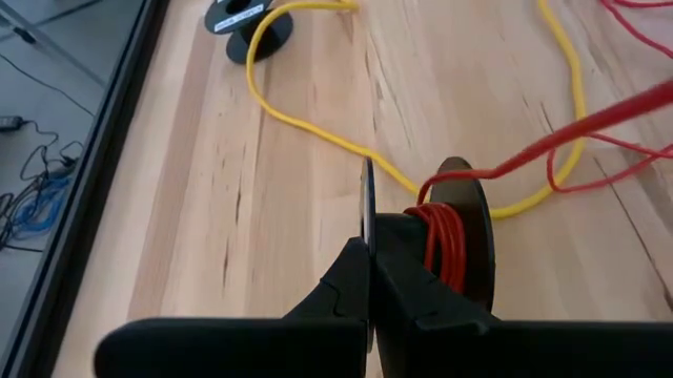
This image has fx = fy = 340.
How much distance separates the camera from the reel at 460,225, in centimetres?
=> Somewhere near 11.9 cm.
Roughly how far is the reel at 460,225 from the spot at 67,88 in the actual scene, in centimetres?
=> The distance is about 250.1 cm.
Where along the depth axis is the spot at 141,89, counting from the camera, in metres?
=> Close to 0.333 m.
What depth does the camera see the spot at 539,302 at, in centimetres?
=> 15.2 cm or so.
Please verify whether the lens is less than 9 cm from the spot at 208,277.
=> no
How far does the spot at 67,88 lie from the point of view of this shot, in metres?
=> I'd estimate 1.938 m.
